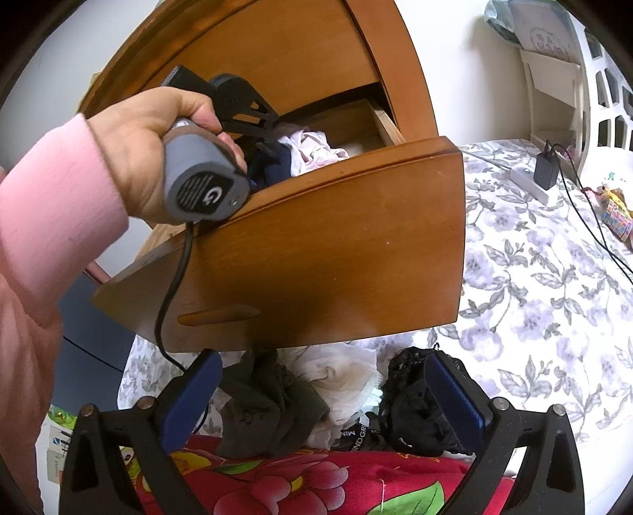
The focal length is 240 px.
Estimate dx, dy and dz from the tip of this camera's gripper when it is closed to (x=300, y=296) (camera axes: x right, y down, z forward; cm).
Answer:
(-1.4, -2.6, 2.7)

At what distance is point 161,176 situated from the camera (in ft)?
0.23

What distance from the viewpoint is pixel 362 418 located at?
0.24m

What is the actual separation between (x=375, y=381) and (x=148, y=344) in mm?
660

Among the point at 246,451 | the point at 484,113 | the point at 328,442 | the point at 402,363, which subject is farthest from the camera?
the point at 484,113

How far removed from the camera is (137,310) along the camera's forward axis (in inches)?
7.90

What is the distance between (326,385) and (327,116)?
372mm

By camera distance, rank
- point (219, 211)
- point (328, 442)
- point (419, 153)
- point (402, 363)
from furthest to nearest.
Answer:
point (402, 363) > point (328, 442) > point (219, 211) > point (419, 153)

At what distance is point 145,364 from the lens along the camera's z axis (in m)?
0.52

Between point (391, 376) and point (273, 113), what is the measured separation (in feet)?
1.03

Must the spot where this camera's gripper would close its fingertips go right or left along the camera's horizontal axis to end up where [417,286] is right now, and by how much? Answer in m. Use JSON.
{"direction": "right", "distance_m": 0.058}

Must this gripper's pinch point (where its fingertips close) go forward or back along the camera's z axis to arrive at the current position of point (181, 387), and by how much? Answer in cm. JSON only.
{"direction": "back", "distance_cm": 5.3}

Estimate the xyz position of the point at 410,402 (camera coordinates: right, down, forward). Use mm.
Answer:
(90, 123, 207)

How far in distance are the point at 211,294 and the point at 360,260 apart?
10.8 cm

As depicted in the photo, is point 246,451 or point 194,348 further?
point 194,348

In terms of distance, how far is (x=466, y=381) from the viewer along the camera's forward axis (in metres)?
0.08

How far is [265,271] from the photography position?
0.14 meters

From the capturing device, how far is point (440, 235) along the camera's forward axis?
10.7cm

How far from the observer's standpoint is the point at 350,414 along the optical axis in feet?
0.69

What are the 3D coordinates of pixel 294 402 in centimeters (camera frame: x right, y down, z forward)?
(-2.4, 11.5, 20.6)

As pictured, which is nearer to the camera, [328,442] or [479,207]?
[328,442]

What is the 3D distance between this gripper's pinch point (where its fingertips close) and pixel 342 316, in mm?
47

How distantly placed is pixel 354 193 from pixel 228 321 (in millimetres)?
152

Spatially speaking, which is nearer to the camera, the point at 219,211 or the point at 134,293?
the point at 219,211

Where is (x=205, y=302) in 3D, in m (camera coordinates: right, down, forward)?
(-0.089, 0.018, 0.173)

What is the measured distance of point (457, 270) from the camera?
12.6 cm

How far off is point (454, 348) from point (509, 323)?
88 mm
